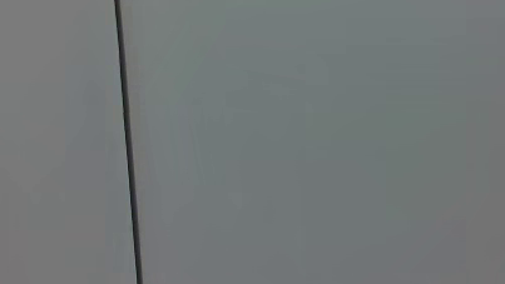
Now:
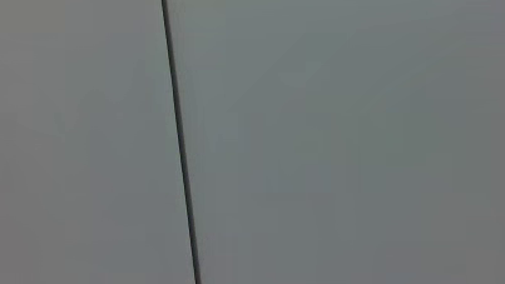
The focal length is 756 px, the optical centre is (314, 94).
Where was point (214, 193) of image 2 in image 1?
[157, 163]
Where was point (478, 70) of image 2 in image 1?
[420, 55]
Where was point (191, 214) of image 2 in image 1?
[132, 182]
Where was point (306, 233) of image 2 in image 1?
[245, 204]
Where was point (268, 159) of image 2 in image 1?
[212, 132]
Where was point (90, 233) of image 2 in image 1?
[32, 196]
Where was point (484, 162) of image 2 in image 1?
[422, 143]
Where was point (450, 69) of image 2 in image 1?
[394, 53]
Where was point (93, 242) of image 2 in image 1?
[34, 204]
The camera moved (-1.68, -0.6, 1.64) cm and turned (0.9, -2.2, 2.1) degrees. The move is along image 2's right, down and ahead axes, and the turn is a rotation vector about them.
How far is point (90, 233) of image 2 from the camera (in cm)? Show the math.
In image 1: (32, 196)
Lens distortion: small
Without the rotation = (32, 196) rotated by (-0.9, 2.2, -2.1) degrees = (68, 216)
Disparity in x = 68 - 90 = -22 px
Pixels from centre = 68 - 314 = -246 px
Depth = (focal length × move right - pixels from centre × move ahead) / disparity = (756 × (-1.68) - (-246) × 1.64) / (-22) = (-1270.08 - (-403.44)) / (-22) = -866.64 / (-22) = 39.4 cm
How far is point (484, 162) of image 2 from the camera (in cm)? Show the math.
In image 1: (422, 143)
Lens distortion: small
Without the rotation = (422, 143) rotated by (-0.9, 2.2, -2.1) degrees = (454, 151)
Disparity in x = 454 - 484 = -30 px
Pixels from centre = 454 - 314 = 140 px
Depth = (focal length × move right - pixels from centre × move ahead) / disparity = (756 × (-1.68) - 140 × 1.64) / (-30) = (-1270.08 - 229.6) / (-30) = -1499.68 / (-30) = 50.0 cm
